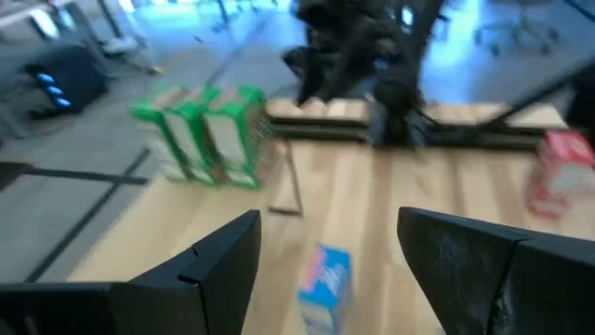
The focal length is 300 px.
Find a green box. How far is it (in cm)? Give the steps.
Location: (236, 116)
Endpoints: (231, 91), (248, 168)
Size in pixels = sqrt((248 - 231)^2 + (168 - 91)^2) = 79 px
Real size: about 9.7 cm
Distance = focal length * real size / size in pixels = 300 * 9.7 / 79 = 36.8 cm
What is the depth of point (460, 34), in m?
3.20
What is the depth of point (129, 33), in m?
4.07
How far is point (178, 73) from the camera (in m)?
3.32
